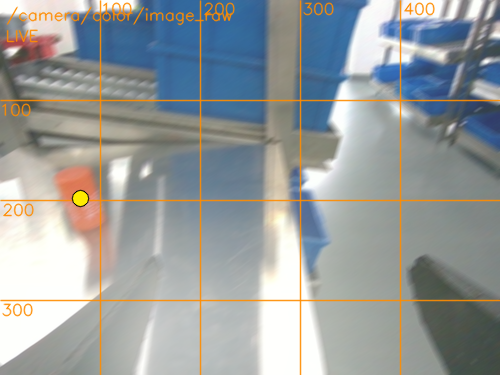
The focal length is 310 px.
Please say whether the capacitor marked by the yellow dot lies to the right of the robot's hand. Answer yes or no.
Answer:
no
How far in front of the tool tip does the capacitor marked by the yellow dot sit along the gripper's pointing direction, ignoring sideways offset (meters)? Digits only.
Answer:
0.288
